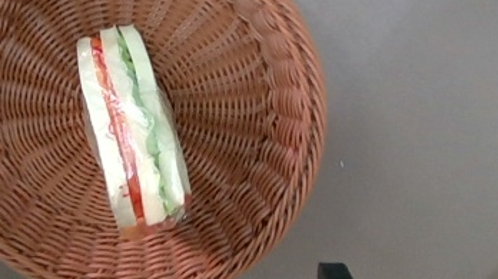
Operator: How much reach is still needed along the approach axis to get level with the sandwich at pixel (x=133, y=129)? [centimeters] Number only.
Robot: 19.4
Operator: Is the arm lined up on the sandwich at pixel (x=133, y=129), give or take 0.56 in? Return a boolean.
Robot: False
